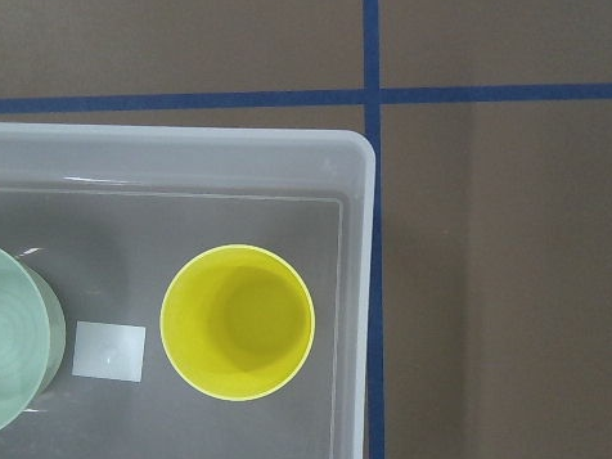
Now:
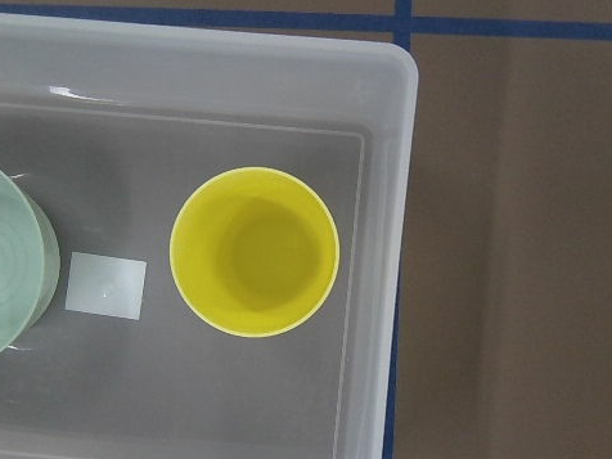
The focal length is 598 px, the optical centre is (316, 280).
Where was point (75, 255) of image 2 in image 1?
[79, 324]
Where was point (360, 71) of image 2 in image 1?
[326, 152]
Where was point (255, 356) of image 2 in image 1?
[250, 411]
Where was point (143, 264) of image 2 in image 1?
[142, 329]
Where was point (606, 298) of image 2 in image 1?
[579, 341]
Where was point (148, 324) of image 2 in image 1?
[149, 385]
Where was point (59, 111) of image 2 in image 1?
[62, 192]
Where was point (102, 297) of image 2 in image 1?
[106, 362]
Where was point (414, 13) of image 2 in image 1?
[382, 86]
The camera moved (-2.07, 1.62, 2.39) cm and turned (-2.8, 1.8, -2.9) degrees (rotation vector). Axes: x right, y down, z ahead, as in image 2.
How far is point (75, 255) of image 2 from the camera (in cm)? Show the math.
Match in image 1: (79, 324)
Lens distortion: small
Corrected for the turn = (79, 324) rotated by (2.8, -1.8, 2.9) degrees = (56, 282)
Shift in y = 282 - 255 = 27 px
Pixels from centre = 282 - 280 = 2 px
Depth = (focal length * move down - pixels from centre * move ahead) / shift = (598 * 1.62 - 2 * 2.39) / 27 = (968.76 - 4.78) / 27 = 963.98 / 27 = 35.7 cm
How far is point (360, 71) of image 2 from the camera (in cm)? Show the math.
Match in image 1: (326, 152)
Lens distortion: small
Corrected for the turn = (326, 152) rotated by (2.8, -1.8, 2.9) degrees = (315, 121)
Shift in y = 121 - 71 = 50 px
Pixels from centre = 121 - 280 = -159 px
Depth = (focal length * move down - pixels from centre * move ahead) / shift = (598 * 1.62 - (-159) * 2.39) / 50 = (968.76 - (-380.01)) / 50 = 1348.77 / 50 = 27.0 cm
